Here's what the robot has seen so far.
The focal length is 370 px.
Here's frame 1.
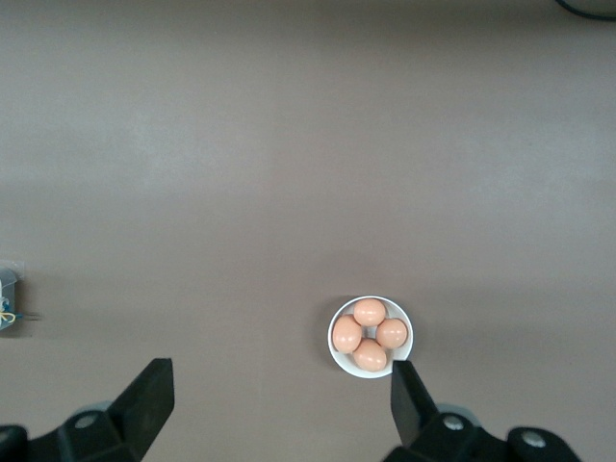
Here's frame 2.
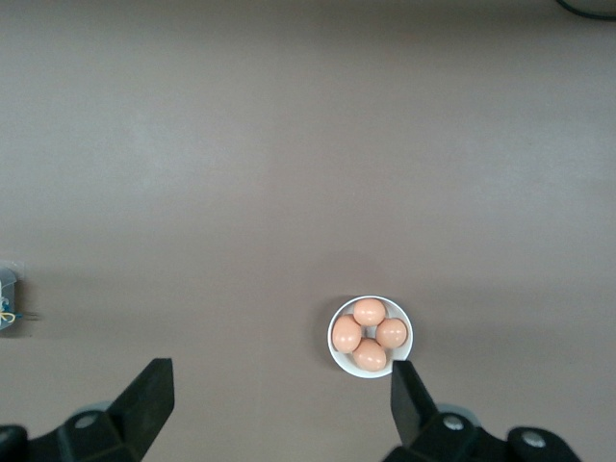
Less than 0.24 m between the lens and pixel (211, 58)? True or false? False
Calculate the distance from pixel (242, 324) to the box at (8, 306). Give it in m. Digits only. 0.358
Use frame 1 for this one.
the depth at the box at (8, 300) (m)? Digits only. 0.562
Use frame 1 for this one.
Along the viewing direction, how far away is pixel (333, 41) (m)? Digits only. 0.534
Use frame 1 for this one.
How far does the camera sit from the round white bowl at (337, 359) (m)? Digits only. 0.525
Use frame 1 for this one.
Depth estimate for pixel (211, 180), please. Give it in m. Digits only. 0.555
